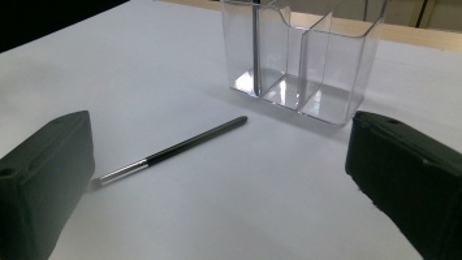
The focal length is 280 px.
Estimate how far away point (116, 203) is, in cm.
21.7
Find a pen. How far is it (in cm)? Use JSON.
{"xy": [202, 138], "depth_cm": 25.6}
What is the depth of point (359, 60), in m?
0.205
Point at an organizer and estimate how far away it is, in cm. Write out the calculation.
Location: (301, 38)
Edge pixels: (225, 48), (374, 58)
Apparent span = √((374 - 225)² + (58 - 48)²) = 149 px
Actual span ≈ 13.1 cm
Distance = focal length × actual span / apparent span = 280 × 13.1 / 149 = 24.6 cm
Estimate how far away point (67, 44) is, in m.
0.500
